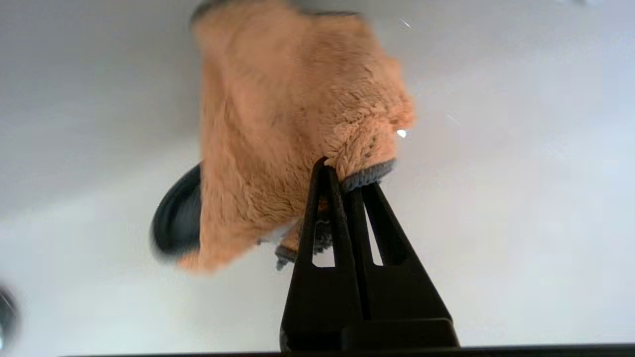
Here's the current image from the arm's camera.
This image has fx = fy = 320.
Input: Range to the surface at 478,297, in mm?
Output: 276 millimeters
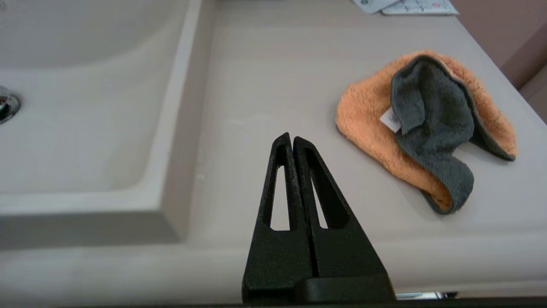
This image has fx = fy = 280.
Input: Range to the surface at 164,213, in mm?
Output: 179 millimeters
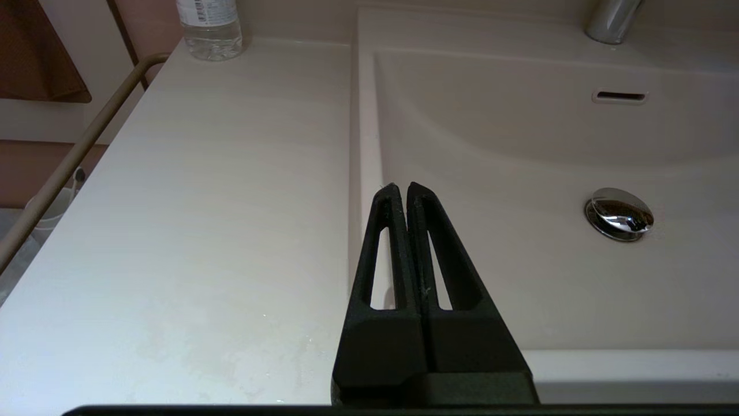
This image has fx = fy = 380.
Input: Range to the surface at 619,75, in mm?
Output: 443 millimeters
